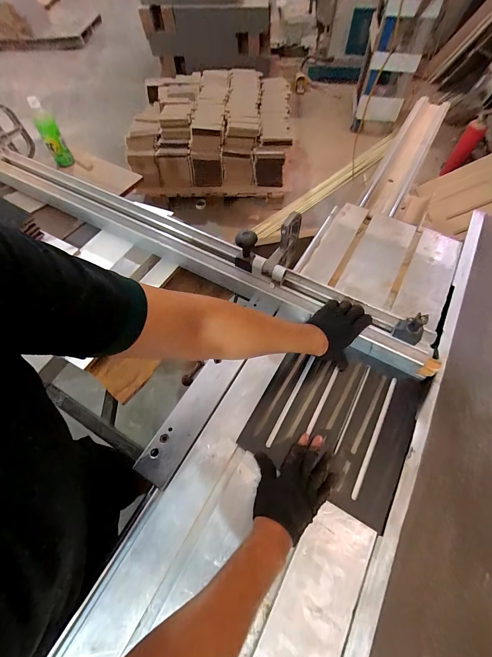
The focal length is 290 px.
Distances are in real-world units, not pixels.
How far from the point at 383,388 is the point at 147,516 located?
0.527m

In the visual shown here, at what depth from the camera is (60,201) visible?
848 mm

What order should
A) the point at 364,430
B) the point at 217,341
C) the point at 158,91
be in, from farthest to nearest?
the point at 158,91 → the point at 364,430 → the point at 217,341

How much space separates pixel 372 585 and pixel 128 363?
62.4 centimetres

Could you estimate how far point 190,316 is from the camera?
34.6 centimetres

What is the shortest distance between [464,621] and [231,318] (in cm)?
58.6

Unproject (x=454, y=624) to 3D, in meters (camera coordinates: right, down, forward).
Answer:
(0.319, 0.453, 0.442)

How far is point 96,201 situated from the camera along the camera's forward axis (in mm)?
829

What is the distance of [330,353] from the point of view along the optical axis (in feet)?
2.060

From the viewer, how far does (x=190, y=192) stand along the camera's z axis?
7.258 ft

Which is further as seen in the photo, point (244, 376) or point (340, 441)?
point (244, 376)

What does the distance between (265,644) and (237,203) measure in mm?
2386

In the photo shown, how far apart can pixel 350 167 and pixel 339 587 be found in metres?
2.698

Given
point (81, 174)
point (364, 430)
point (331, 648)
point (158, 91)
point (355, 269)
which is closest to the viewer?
point (331, 648)

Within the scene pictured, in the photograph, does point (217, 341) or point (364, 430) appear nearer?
point (217, 341)

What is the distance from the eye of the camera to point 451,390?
0.624m

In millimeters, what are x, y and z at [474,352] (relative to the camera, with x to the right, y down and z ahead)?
(532, 55, 673)

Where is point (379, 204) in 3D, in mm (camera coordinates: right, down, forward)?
(507, -471, 1099)

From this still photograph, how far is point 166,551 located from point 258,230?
2189 millimetres

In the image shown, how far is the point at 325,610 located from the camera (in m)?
0.455

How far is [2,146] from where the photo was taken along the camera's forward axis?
2.975 ft

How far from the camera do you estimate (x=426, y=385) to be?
0.626 m

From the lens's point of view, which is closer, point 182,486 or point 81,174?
point 182,486
